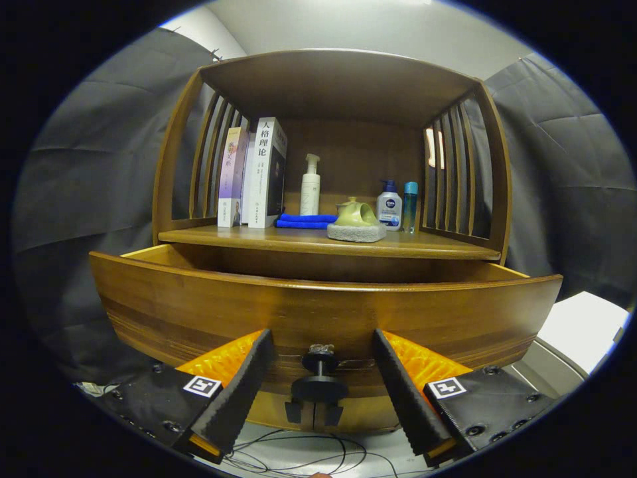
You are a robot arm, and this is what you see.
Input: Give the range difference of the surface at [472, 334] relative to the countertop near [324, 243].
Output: about -5 inches
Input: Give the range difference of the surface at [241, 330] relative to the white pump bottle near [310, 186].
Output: about -14 inches
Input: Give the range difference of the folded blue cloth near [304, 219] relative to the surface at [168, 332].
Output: about 12 inches
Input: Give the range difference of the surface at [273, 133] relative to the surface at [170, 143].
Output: about 5 inches
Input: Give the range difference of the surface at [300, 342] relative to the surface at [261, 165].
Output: about -10 inches
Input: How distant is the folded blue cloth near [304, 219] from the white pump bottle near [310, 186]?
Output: about 4 inches
